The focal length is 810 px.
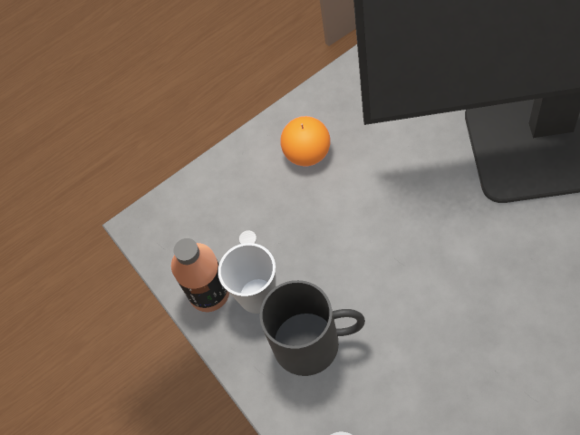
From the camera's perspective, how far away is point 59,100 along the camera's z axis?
2096mm

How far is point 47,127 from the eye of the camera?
2.059 metres

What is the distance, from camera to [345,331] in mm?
1019

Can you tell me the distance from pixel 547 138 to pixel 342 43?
3.313 feet

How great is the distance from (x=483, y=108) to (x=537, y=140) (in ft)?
0.297

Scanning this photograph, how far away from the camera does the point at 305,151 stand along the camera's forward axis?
3.694 feet

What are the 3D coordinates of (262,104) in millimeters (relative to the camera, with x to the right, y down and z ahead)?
(-68, -279, 2006)

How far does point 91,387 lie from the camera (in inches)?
67.46

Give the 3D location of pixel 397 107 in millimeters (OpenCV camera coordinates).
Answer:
(135, -138, 1028)

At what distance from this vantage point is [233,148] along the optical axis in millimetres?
1207

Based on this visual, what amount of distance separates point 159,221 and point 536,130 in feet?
1.773

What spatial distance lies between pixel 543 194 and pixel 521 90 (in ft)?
0.514

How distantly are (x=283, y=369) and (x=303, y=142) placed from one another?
0.310m

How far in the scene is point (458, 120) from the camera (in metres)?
1.179

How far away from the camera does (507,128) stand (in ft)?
3.776

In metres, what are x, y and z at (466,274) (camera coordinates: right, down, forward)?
(0.229, 0.074, 1.067)

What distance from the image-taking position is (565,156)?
1.119 metres

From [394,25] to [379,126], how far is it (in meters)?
0.308
